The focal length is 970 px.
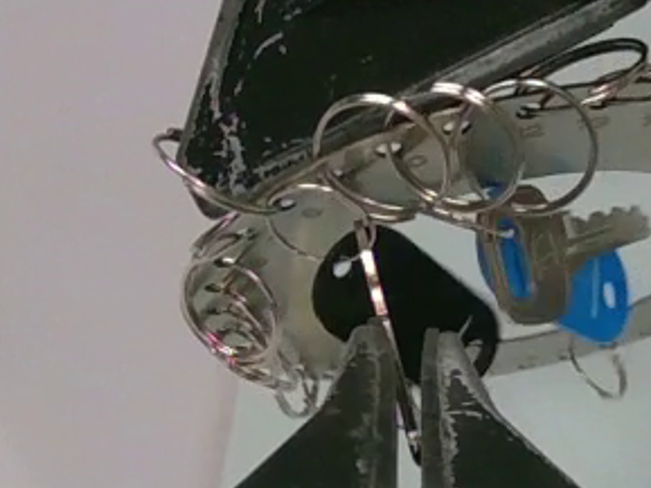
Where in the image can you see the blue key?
[568,279]

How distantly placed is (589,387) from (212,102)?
0.379 meters

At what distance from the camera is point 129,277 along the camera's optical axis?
0.751 meters

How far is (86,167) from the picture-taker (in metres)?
0.739

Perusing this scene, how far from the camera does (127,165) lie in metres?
0.752

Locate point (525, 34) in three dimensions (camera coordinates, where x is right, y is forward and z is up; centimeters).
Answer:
(3.0, 14.0, 3.1)

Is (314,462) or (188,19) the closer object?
(314,462)

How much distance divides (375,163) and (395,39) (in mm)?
20

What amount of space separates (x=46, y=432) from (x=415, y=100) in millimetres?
612

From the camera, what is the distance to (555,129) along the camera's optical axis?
14.4 centimetres

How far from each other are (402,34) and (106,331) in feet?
2.027

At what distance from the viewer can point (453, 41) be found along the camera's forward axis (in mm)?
147

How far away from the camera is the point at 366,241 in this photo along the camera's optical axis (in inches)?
6.15

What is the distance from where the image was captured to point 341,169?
0.508 feet

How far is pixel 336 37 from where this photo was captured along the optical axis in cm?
15.3

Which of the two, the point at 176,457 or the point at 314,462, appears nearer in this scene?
the point at 314,462

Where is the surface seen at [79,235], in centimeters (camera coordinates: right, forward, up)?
(-17.7, 73.1, 0.7)
